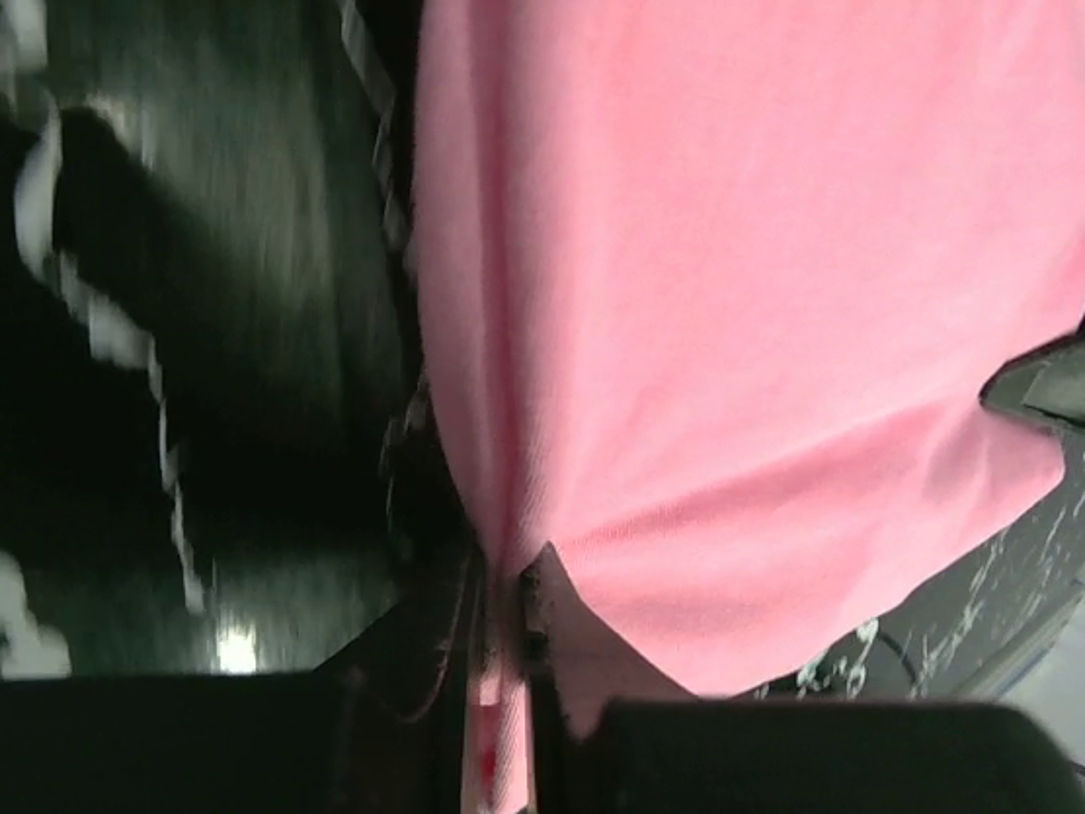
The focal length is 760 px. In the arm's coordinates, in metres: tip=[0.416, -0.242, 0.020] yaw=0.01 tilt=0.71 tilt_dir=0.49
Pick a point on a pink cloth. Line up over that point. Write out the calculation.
Pink cloth: pixel (742, 225)
Where the gripper would land: (482, 532)
Offset right in the image: about 0.055 m
Offset up in the image: about 0.055 m
Image right, in the arm's axes = (cos(yaw), sin(yaw)) = (cos(0.01), sin(0.01)) = (1.000, 0.010)
Image up, in the arm's axes = (-sin(yaw), cos(yaw)) = (-0.010, 1.000)
Move = offset right * image right + offset up * image up = 0.055 * (1.000, 0.010) + 0.055 * (-0.010, 1.000) = (0.054, 0.056) m
New position = tip + move = (0.416, -0.242) + (0.054, 0.056) = (0.470, -0.186) m
Length of the move = sqrt(0.054^2 + 0.056^2) = 0.078 m
Lined up already (within 0.02 m)? 0.078 >= 0.02, so no
